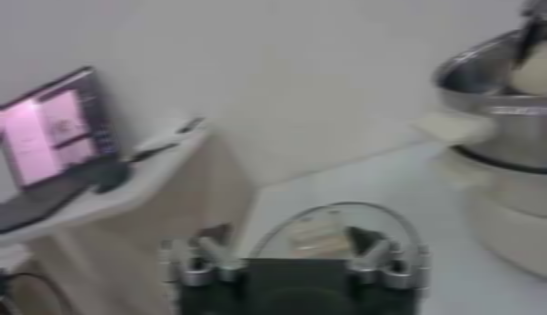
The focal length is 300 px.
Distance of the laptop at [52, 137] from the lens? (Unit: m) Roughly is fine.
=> 0.84 m
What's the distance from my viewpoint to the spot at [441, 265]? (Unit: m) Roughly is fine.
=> 0.40 m
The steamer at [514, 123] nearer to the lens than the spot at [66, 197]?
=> yes
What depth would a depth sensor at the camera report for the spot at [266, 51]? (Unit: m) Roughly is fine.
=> 0.69 m
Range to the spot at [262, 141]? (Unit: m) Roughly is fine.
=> 0.78 m
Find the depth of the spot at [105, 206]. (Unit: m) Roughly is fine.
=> 0.50 m
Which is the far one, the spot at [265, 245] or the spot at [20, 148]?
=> the spot at [20, 148]
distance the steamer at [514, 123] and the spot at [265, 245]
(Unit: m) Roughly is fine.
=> 0.45 m
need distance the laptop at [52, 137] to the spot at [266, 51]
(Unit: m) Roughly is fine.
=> 0.64 m
